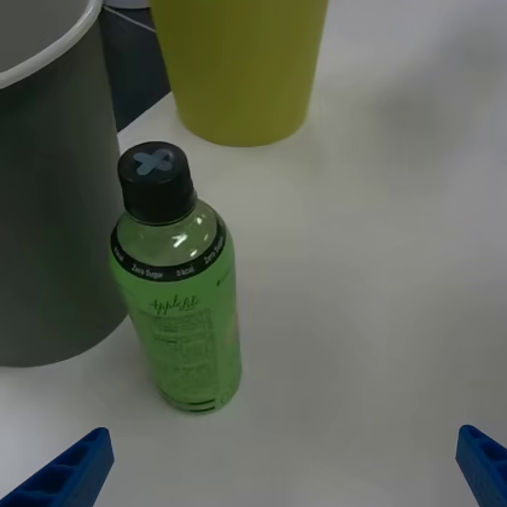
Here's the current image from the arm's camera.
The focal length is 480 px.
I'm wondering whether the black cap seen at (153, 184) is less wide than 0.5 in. No.
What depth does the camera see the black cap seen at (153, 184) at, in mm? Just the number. 194
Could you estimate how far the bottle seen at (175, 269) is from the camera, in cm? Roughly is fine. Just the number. 22
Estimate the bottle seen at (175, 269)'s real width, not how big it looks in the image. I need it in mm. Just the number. 58
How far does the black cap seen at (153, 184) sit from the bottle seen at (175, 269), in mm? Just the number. 43
